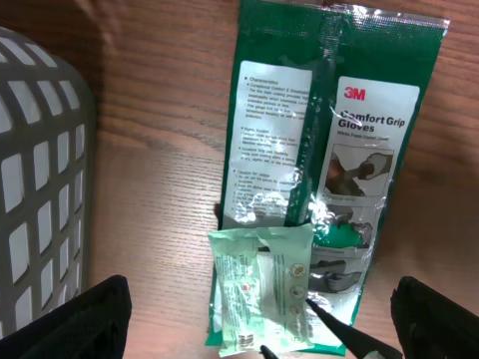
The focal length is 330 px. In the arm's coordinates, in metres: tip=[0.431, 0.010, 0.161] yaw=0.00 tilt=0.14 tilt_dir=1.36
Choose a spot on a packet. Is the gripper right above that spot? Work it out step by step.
Packet: at (261, 254)
Where the gripper would land: (250, 158)
Gap right in the image ~ 0.010 m
Gap up in the image ~ -0.075 m
Image right, in the arm's axes = (cos(yaw), sin(yaw)) = (cos(0.00), sin(0.00)) = (1.000, 0.000)
Image up, in the arm's axes = (-sin(yaw), cos(yaw)) = (0.000, 1.000)
Move = gap right * image right + gap up * image up = 0.010 * (1.000, 0.000) + (-0.075) * (0.000, 1.000) = (0.010, -0.075) m
New position = tip + move = (0.431, 0.010) + (0.010, -0.075) = (0.441, -0.065) m
Distance to move = sqrt(0.010**2 + (-0.075)**2) = 0.076 m
Lined up (within 0.02 m)? 0.076 >= 0.02, so no
